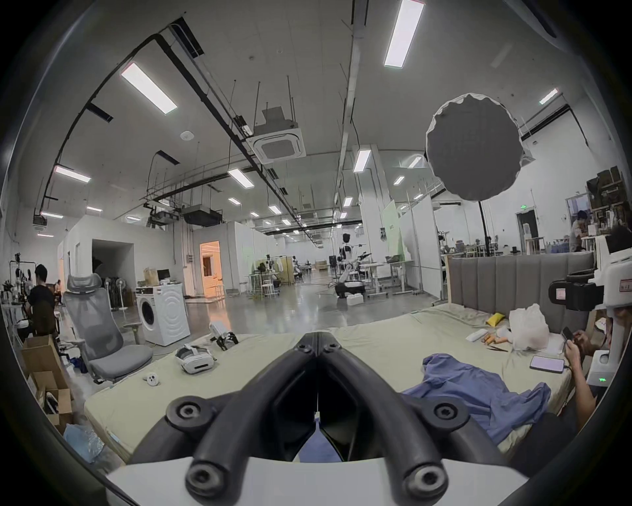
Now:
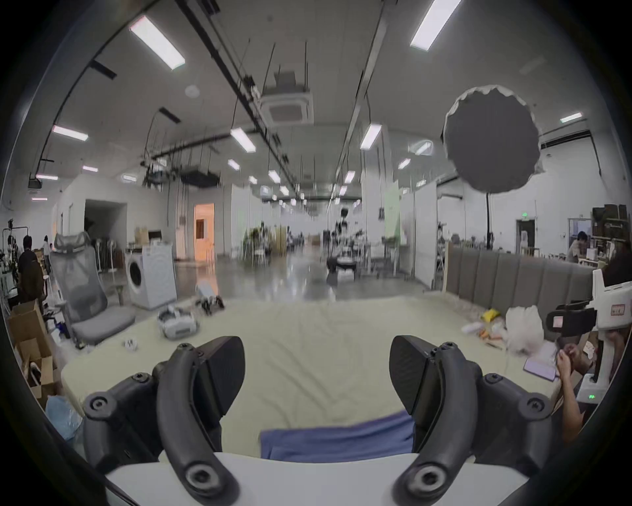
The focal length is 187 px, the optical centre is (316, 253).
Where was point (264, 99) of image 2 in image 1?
[256, 138]
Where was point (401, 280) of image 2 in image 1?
[410, 295]
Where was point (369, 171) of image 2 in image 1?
[365, 193]
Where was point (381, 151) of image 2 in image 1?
[374, 172]
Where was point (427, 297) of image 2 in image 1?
[433, 311]
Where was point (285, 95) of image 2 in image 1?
[275, 132]
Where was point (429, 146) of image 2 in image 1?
[420, 160]
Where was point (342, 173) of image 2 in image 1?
[340, 198]
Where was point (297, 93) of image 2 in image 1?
[285, 130]
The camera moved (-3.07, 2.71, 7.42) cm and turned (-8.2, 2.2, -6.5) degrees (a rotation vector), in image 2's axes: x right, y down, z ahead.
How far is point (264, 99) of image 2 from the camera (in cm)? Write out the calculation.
Same point in image 1: (256, 138)
Lens distortion: too large to triangulate
Estimated depth ≈ 242.5 cm
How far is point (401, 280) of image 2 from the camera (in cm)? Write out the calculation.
Same point in image 1: (410, 295)
Lens distortion: too large to triangulate
Estimated depth ≈ 357.3 cm
